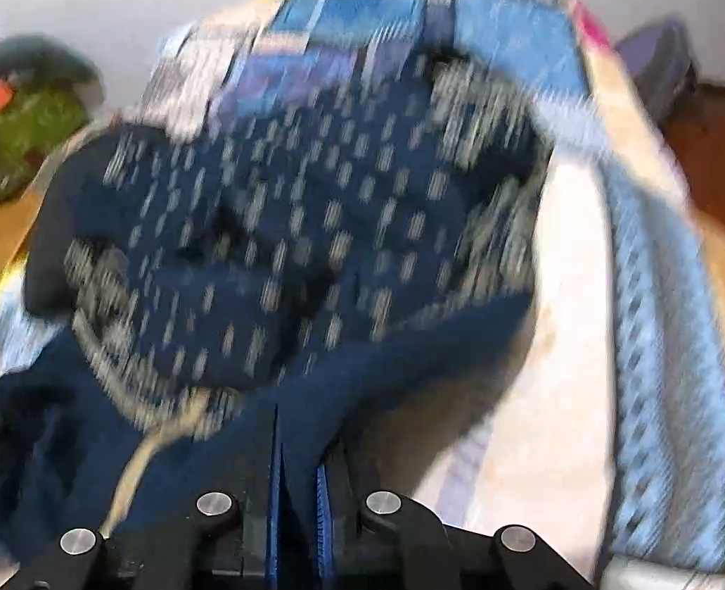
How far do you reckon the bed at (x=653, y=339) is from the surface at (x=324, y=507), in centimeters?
~18.4 cm
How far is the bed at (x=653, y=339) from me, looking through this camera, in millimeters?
~179 mm
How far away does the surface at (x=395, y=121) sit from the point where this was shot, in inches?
~12.3 in
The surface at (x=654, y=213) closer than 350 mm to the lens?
yep
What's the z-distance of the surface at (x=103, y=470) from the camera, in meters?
~0.224 m
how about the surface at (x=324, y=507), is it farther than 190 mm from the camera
nope
